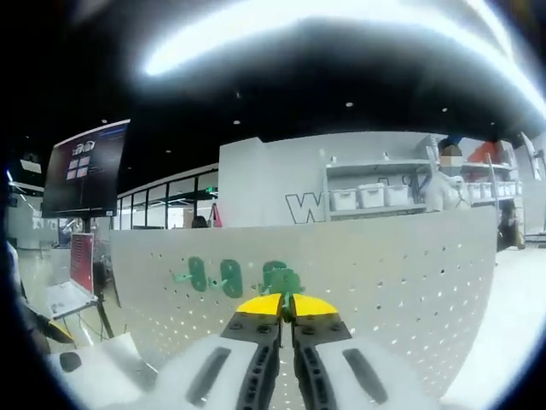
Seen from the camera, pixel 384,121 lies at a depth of 91.4in.
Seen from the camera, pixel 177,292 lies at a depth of 8.0in.
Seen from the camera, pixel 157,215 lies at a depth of 167.1in.
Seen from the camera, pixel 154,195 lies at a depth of 170.2in.
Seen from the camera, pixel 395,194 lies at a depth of 72.5in.
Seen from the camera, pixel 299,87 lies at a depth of 72.7in.
